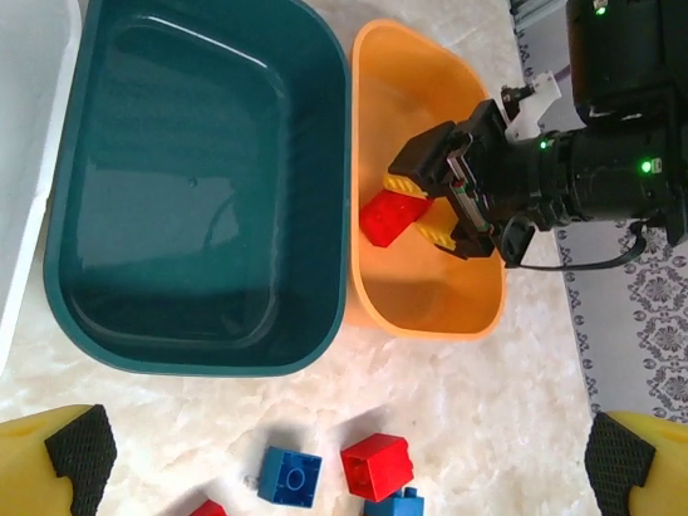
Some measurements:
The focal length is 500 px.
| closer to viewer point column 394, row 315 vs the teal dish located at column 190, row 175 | teal dish located at column 190, row 175 |
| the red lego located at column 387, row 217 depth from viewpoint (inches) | 15.2 |
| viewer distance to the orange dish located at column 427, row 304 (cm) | 44.3 |
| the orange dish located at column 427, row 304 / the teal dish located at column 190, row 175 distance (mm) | 232 |
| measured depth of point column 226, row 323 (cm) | 32.5 |
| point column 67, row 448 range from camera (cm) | 8.1 |
